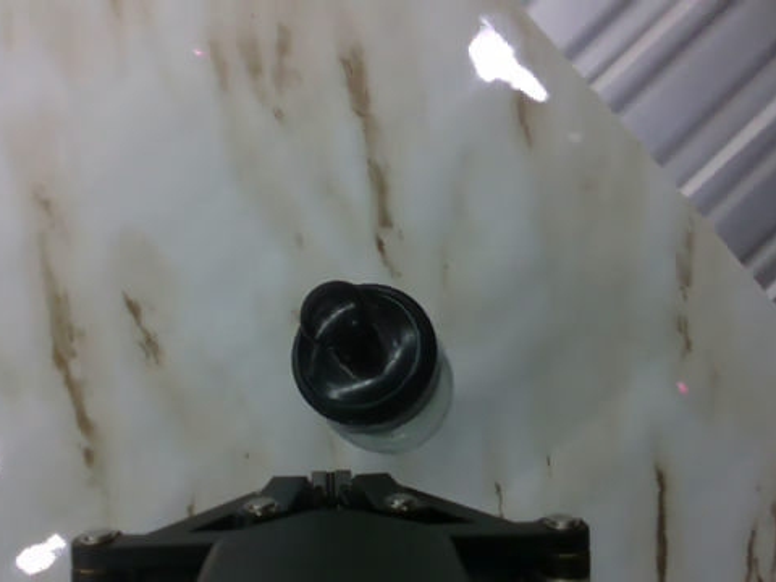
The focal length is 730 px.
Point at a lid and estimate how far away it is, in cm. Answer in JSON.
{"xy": [366, 337], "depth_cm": 28.4}
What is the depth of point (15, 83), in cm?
39.8
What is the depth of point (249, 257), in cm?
41.2
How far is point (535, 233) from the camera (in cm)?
42.1
